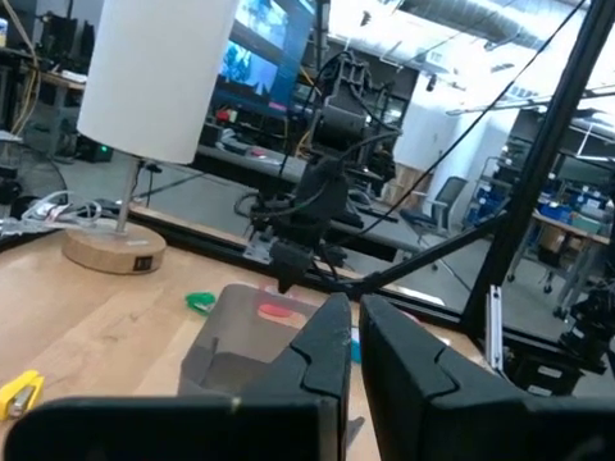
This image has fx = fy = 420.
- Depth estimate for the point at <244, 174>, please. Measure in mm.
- Approximately 1048 mm.
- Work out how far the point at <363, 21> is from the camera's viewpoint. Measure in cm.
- Approximately 480.1 cm.
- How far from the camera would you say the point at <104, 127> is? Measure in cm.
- Approximately 52.2 cm.
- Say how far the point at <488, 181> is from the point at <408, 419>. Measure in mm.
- Approximately 5380 mm.
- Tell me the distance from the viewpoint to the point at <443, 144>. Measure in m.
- Approximately 5.003 m.
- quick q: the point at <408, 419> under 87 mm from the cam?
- Yes.
